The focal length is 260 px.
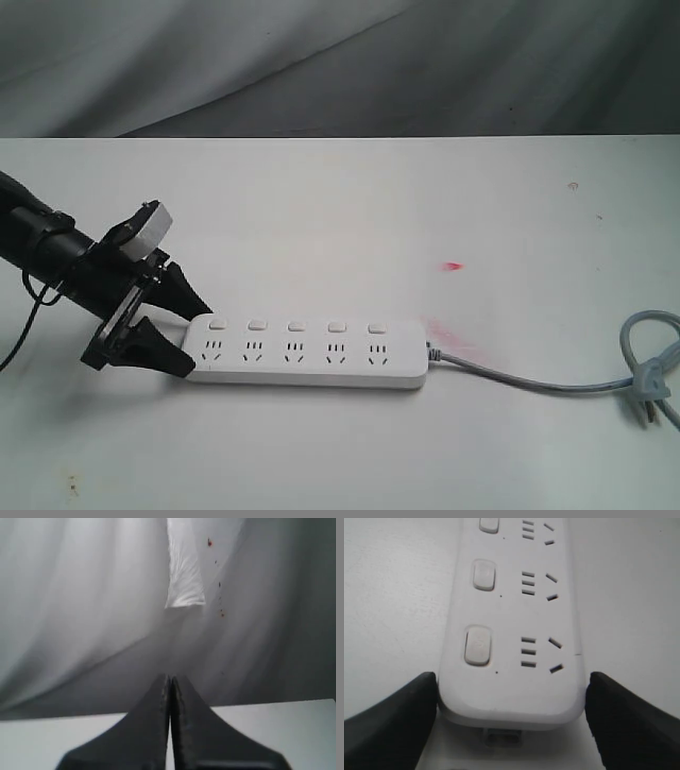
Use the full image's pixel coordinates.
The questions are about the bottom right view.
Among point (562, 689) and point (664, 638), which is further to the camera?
point (664, 638)

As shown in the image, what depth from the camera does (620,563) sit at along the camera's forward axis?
0.225m

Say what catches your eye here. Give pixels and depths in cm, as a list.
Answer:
- end switch [477,645]: 12.3 cm
- power strip [511,692]: 11.6 cm

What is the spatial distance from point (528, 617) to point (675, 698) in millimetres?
123

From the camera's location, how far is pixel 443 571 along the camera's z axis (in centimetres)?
17.4

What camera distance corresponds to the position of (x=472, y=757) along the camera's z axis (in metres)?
0.130

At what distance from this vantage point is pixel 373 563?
6.40 inches

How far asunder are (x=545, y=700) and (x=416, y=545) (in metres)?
0.134

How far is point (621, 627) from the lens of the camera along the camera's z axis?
0.193 m

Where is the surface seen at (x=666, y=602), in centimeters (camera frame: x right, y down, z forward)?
(13.0, -2.5, 21.8)

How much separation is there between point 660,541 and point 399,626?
249 millimetres

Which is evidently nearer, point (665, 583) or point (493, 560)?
point (493, 560)

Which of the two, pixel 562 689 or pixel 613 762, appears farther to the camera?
pixel 562 689

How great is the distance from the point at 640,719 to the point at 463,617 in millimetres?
87

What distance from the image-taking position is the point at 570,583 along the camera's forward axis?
0.153 m

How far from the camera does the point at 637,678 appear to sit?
0.177m

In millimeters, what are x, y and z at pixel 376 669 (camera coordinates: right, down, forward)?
(-70, 19, 136)

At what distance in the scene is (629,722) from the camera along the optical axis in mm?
87
